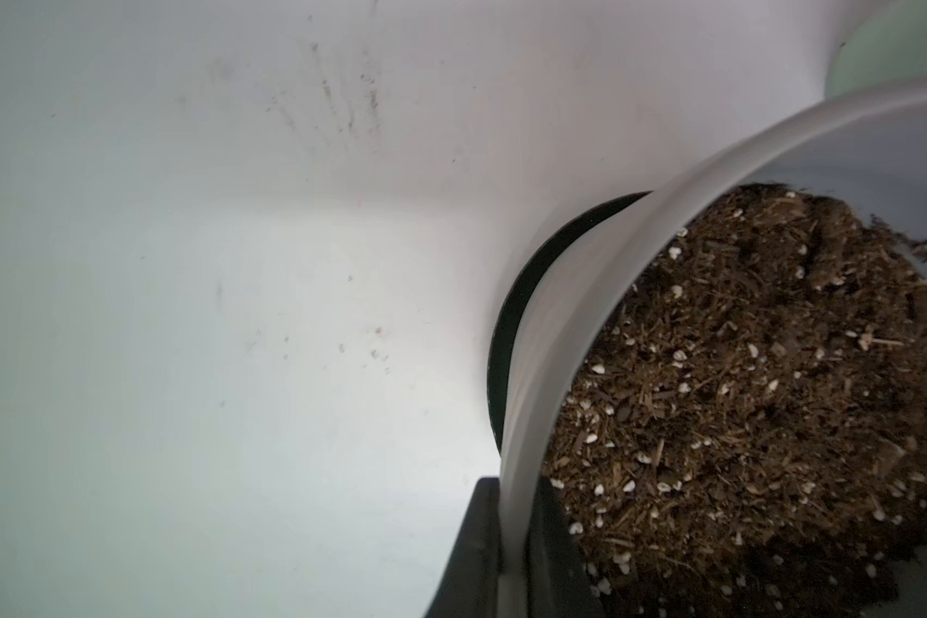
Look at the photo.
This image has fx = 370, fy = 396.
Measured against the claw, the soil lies right.
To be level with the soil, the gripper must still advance 3.5 cm.
